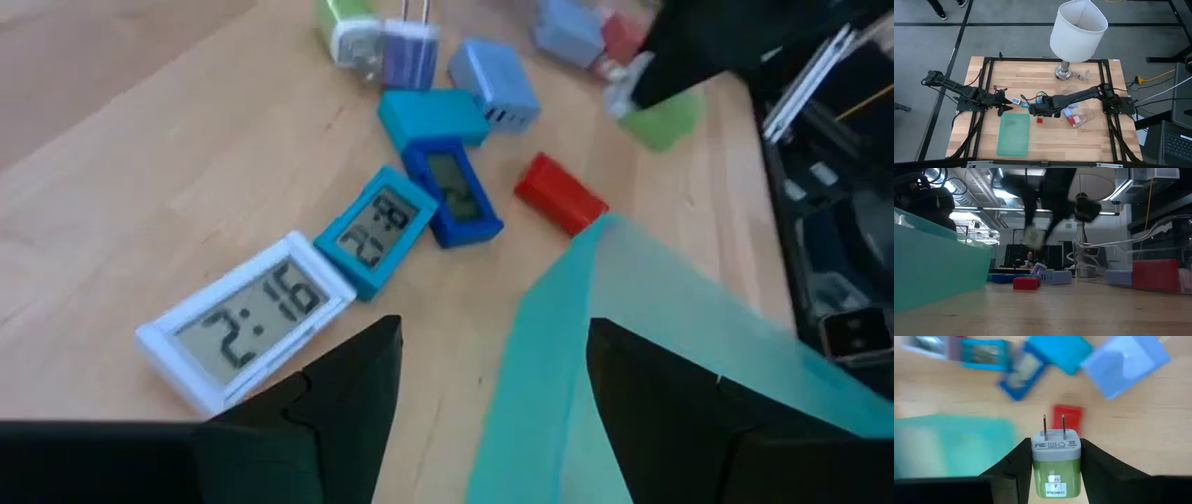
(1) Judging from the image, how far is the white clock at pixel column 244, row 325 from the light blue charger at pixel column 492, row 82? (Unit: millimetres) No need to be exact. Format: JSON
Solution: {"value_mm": 216}
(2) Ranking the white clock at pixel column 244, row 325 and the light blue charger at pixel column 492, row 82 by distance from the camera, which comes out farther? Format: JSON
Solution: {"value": "light blue charger"}
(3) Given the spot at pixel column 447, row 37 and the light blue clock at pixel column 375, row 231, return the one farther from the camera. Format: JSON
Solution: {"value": "spot at pixel column 447, row 37"}
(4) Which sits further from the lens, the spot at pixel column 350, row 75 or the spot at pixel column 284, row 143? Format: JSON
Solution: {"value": "spot at pixel column 350, row 75"}
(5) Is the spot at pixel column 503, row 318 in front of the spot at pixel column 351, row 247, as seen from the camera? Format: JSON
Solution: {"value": false}
